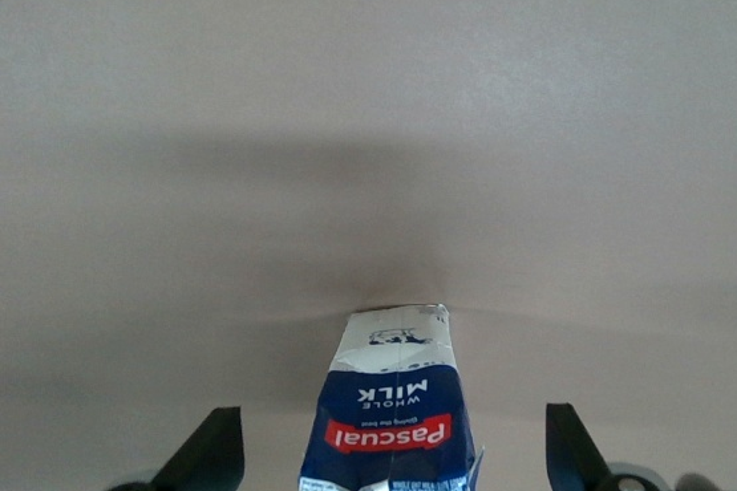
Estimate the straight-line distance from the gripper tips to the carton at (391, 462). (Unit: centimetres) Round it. ~5 cm
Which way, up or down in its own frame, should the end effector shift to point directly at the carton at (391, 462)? down
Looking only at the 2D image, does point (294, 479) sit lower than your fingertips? yes
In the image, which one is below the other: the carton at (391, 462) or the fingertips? the carton at (391, 462)
